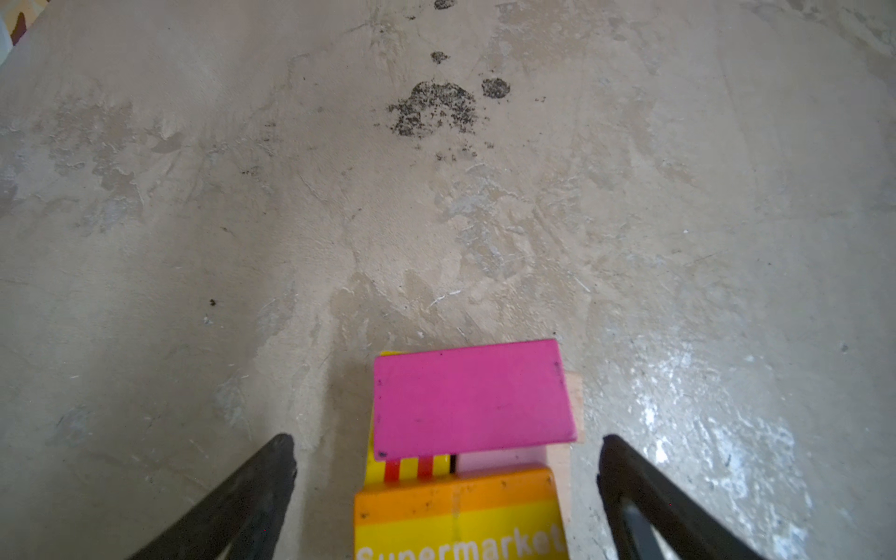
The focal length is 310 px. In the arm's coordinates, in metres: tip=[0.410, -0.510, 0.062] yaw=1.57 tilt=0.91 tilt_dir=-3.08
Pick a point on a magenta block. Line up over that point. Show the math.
Magenta block: at (480, 397)
Spot straight below the gripper: (443, 458)
Error right in the image: about 0.012 m
Error up in the image: about 0.016 m
Image right, in the arm's axes = (cos(yaw), sin(yaw)) = (cos(1.57), sin(1.57)) = (0.001, 1.000)
Image up, in the arm's axes = (-sin(yaw), cos(yaw)) = (-1.000, 0.001)
Move = error right * image right + error up * image up = 0.012 * (0.001, 1.000) + 0.016 * (-1.000, 0.001) = (-0.016, 0.012) m
Goal = tip + move = (0.410, -0.510) + (-0.016, 0.012) = (0.394, -0.498) m
Length of the move = sqrt((-0.016)^2 + 0.012^2) = 0.02000 m
Lined up already (within 0.02 m)? 0.02000 >= 0.02, so no
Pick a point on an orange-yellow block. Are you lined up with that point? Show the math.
Orange-yellow block: at (493, 516)
Spot straight below the gripper: (443, 458)
Error right in the image: about 0.014 m
Error up in the image: about -0.013 m
Image right, in the arm's axes = (cos(yaw), sin(yaw)) = (cos(1.57), sin(1.57)) = (0.001, 1.000)
Image up, in the arm's axes = (-sin(yaw), cos(yaw)) = (-1.000, 0.001)
Move = error right * image right + error up * image up = 0.014 * (0.001, 1.000) + (-0.013) * (-1.000, 0.001) = (0.013, 0.014) m
Goal = tip + move = (0.410, -0.510) + (0.013, 0.014) = (0.423, -0.496) m
Length of the move = sqrt(0.013^2 + 0.014^2) = 0.019 m
Lined up (within 0.02 m)? 0.019 < 0.02, so yes
